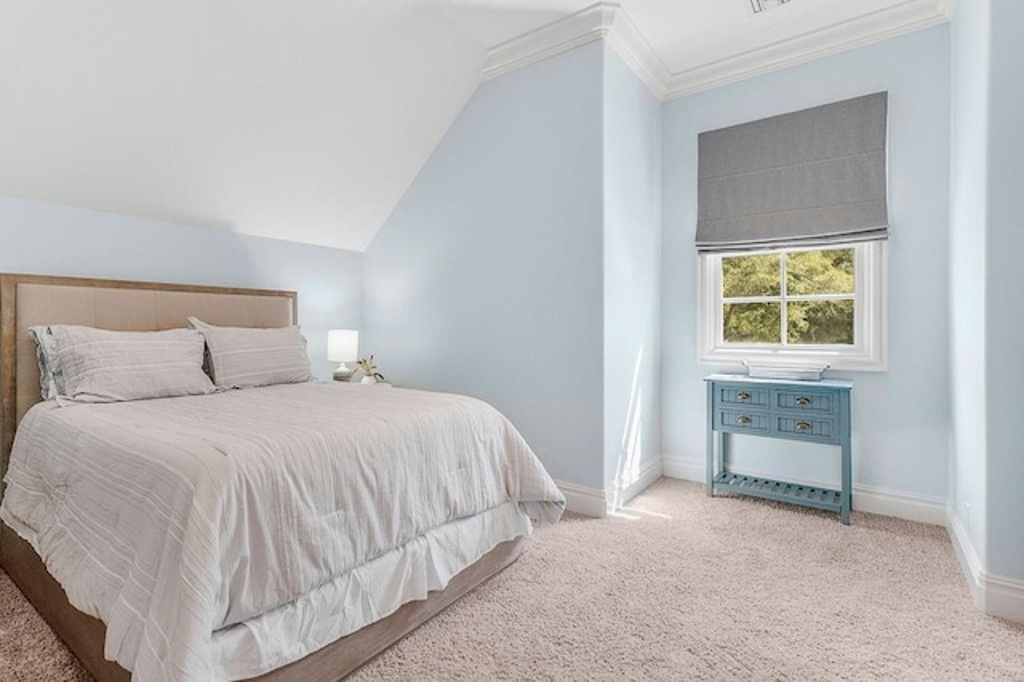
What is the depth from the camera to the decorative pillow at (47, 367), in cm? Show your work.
Opposite edges: (40, 325), (54, 399)
Real size parallel to the image plane ≈ 33.5 cm
Size in pixels = √((54 − 40)² + (399 − 325)²) = 75 px
Focal length ≈ 520 px
Depth = focal length × real size ÷ size in pixels = 520 × 33.5 ÷ 75 = 232.3 cm
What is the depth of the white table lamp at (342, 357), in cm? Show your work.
Opposite edges: (342, 329), (342, 381)
Real size parallel to the image plane ≈ 36.3 cm
Size in pixels = 381 − 329 = 52 px
Depth = focal length × real size ÷ size in pixels = 520 × 36.3 ÷ 52 = 363.0 cm
